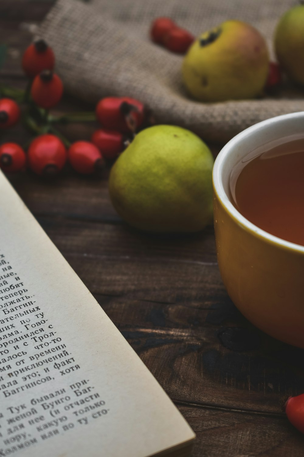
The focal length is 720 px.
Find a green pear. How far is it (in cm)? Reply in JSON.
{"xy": [163, 181], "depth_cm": 33.0}
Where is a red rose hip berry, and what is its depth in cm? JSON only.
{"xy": [120, 113], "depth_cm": 37.3}
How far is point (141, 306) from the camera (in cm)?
31.2
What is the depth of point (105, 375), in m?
0.268
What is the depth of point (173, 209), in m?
0.330
